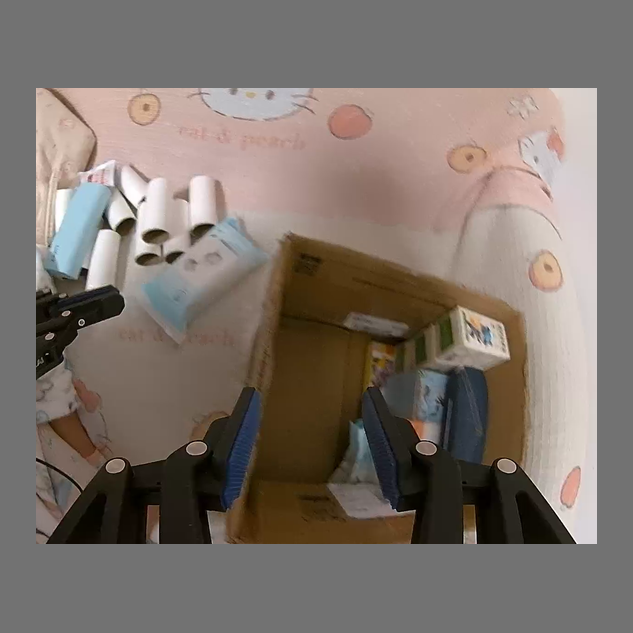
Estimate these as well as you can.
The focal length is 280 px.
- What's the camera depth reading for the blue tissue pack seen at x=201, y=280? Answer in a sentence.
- The camera is separated from the blue tissue pack seen at x=201, y=280 by 0.35 m.
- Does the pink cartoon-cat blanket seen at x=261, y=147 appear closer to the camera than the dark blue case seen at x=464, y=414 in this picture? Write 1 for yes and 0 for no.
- 0
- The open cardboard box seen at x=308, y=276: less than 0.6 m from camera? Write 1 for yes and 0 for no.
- 1
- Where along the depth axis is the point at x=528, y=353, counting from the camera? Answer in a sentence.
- The range from the camera to the point at x=528, y=353 is 0.26 m.
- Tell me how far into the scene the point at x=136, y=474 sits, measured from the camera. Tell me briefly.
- The scene depth at the point at x=136, y=474 is 0.06 m.
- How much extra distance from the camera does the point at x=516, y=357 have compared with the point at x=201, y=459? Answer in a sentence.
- Relative to the camera, the point at x=516, y=357 is deeper than the point at x=201, y=459 by 0.19 m.
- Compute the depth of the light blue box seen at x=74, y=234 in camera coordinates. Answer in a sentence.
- From where the picture was taken, the light blue box seen at x=74, y=234 is about 0.28 m away.
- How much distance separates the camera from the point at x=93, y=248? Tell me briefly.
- The depth of the point at x=93, y=248 is 0.32 m.
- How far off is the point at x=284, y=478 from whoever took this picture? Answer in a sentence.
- From the viewpoint of this photo, the point at x=284, y=478 is 0.31 m away.
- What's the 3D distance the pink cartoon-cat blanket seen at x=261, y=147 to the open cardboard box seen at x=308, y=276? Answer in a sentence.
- Going straight from the pink cartoon-cat blanket seen at x=261, y=147 to the open cardboard box seen at x=308, y=276 covers 0.29 m.
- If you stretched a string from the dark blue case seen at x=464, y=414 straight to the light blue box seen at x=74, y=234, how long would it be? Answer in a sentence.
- The dark blue case seen at x=464, y=414 and the light blue box seen at x=74, y=234 sit about 0.56 m from each other.
